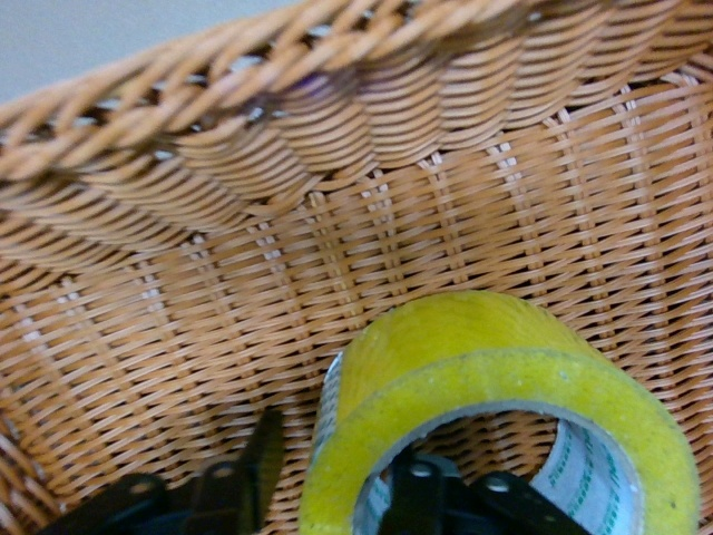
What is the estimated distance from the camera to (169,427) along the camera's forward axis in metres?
0.166

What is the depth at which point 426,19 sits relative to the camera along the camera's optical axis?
3.29 inches

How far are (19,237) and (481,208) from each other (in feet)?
0.451

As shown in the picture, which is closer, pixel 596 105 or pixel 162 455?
pixel 596 105

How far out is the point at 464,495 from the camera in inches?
4.41

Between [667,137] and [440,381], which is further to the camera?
[667,137]

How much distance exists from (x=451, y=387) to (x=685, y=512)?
7.9 centimetres

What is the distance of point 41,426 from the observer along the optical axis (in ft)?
0.530

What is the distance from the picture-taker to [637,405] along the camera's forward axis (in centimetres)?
10.9

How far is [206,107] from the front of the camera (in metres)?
0.086

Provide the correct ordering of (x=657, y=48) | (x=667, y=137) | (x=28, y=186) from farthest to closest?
(x=667, y=137) → (x=657, y=48) → (x=28, y=186)

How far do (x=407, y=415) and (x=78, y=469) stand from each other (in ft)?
0.462

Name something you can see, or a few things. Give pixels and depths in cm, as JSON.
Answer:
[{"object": "tape", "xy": [489, 357], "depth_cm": 10.5}]

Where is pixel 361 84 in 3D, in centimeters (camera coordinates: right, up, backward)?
(0.0, 4.2, -9.7)

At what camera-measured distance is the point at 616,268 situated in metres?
0.154

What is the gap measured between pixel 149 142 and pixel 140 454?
13.1cm

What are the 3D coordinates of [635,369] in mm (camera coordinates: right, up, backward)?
(106, -37, -165)

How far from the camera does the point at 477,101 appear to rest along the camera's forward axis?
117 mm
